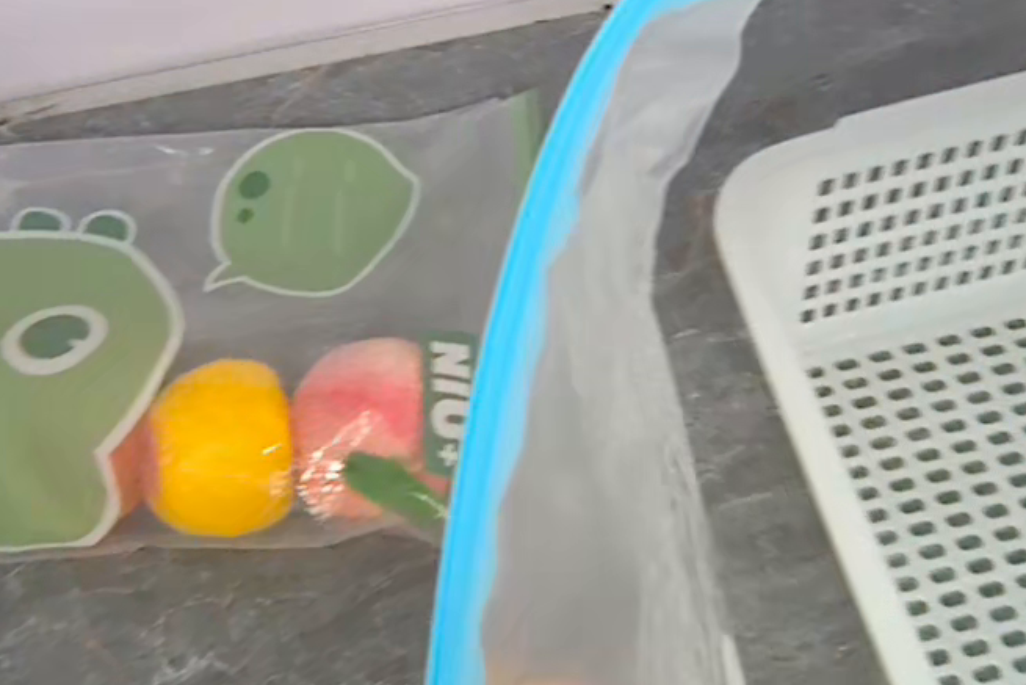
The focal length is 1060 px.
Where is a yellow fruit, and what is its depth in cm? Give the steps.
Position in the image: (220, 416)
Edges: (153, 452), (294, 447)
Apparent size = sqrt((294 - 153)**2 + (452 - 447)**2) = 141 px
Actual size ~ 5.8 cm
Distance from the camera = focal length * actual size / apparent size = 1060 * 5.8 / 141 = 43.6 cm
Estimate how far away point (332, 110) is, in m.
0.607
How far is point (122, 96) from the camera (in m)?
0.634
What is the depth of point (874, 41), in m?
0.583
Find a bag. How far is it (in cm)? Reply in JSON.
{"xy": [157, 323], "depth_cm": 46.7}
